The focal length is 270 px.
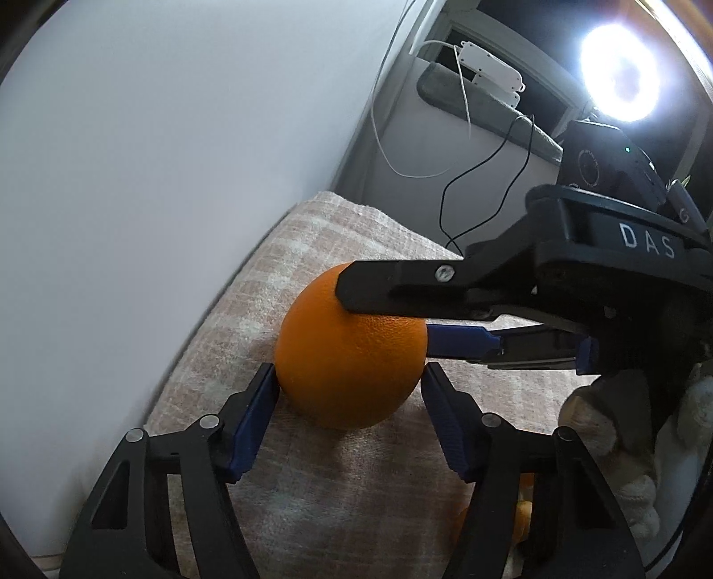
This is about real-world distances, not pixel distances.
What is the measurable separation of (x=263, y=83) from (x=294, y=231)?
118 mm

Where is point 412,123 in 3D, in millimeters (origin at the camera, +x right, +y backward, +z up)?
(109, -413, 311)

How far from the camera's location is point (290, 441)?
0.108m

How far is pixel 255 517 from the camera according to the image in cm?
8.0

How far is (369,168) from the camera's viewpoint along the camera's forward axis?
0.492 metres

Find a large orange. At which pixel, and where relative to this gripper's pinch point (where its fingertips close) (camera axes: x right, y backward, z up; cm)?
(350, 356), offset (0.0, 3.7, 1.4)

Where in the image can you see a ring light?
(620, 85)

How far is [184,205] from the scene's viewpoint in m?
0.090

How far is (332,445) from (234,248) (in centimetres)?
12.6

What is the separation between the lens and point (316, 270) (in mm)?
182

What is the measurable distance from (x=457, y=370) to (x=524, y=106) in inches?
26.03

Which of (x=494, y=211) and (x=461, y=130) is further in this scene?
(x=494, y=211)

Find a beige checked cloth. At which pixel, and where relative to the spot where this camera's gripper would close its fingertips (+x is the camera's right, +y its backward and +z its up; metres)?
[357,490], offset (0.003, 0.028, -0.053)

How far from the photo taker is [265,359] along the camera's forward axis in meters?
0.130

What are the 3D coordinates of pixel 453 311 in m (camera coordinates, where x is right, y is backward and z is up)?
(0.029, -0.076, -0.004)

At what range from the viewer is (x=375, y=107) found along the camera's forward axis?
1.333 feet

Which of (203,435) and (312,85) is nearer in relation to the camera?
(203,435)

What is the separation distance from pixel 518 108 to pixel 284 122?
593mm

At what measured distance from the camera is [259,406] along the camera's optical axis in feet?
0.295

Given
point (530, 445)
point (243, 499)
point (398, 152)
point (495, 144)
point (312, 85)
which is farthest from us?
point (398, 152)
